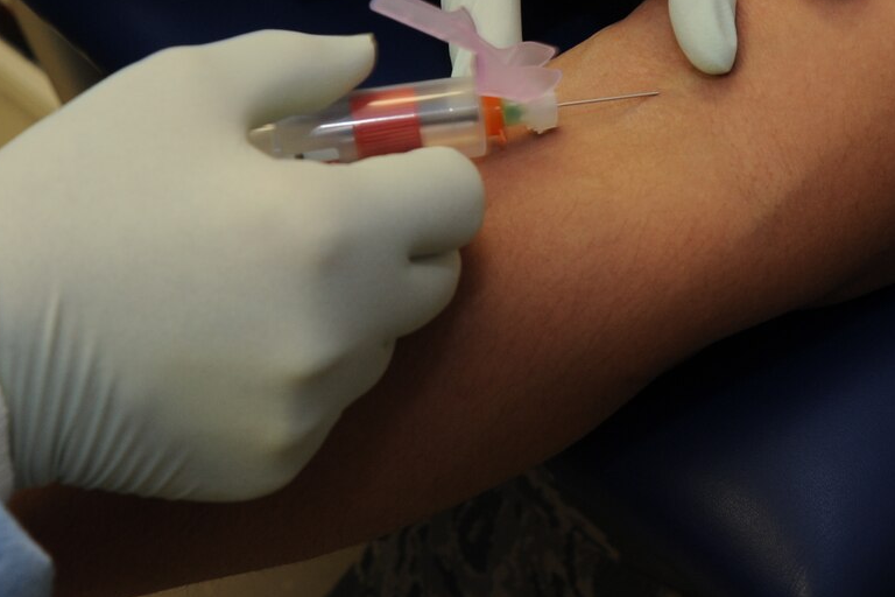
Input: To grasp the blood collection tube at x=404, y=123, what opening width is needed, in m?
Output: 0.017 m
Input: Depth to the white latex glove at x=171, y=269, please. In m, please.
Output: 0.396 m
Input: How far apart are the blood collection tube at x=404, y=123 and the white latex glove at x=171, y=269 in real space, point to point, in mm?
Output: 79 mm
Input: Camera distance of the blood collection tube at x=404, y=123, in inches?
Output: 17.9 in
